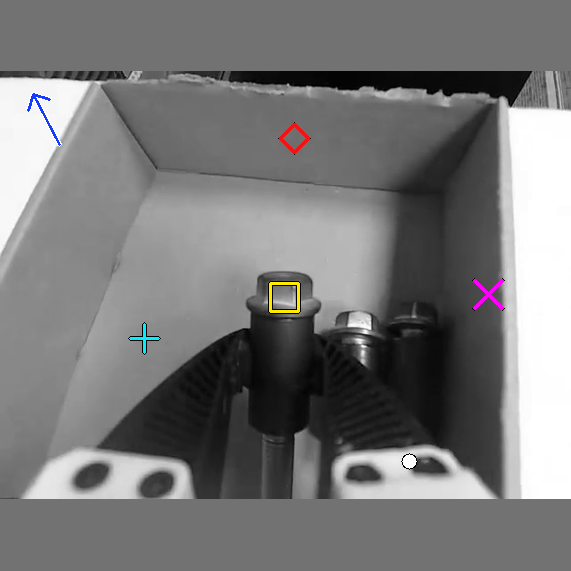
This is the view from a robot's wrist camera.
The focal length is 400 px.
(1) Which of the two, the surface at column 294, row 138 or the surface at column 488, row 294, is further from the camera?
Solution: The surface at column 294, row 138
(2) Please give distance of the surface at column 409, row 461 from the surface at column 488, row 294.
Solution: Approx. 6.1 cm
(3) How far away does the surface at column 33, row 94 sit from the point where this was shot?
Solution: Approx. 24.4 cm
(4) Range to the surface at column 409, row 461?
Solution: Approx. 7.8 cm
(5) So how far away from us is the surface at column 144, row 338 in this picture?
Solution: Approx. 16.6 cm
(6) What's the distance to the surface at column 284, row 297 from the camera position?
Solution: Approx. 11.9 cm
